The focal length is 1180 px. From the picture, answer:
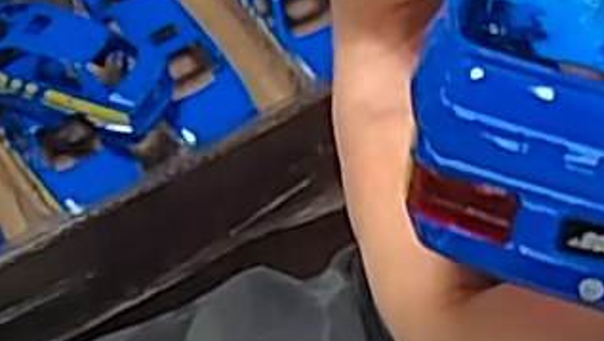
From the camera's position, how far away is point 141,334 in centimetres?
57.3

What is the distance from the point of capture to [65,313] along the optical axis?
24.73 inches

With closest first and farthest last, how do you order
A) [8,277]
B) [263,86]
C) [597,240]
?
1. [597,240]
2. [8,277]
3. [263,86]

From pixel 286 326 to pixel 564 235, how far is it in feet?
1.38

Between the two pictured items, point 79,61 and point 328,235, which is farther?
point 328,235

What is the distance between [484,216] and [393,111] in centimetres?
6.8

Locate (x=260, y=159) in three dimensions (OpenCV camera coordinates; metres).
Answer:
(-0.022, -0.006, 0.626)

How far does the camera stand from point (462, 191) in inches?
4.99

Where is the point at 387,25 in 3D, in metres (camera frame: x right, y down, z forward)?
(0.015, -0.025, 0.203)

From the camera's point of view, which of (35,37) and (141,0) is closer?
(35,37)

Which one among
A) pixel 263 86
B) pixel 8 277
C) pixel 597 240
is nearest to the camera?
pixel 597 240

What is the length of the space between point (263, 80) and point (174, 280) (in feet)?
0.41

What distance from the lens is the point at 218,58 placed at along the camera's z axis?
64.6 cm

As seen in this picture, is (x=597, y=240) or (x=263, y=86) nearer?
(x=597, y=240)

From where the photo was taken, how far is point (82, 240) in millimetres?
580

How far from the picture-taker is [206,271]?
67.7 cm

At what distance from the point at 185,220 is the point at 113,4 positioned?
0.13 metres

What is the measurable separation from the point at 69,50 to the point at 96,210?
8.1cm

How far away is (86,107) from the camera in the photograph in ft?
1.90

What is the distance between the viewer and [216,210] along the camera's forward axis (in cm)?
63.6

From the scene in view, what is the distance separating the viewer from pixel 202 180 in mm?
602

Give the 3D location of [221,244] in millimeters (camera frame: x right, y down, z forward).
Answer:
(-46, 42, 670)

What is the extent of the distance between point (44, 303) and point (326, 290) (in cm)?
15.9
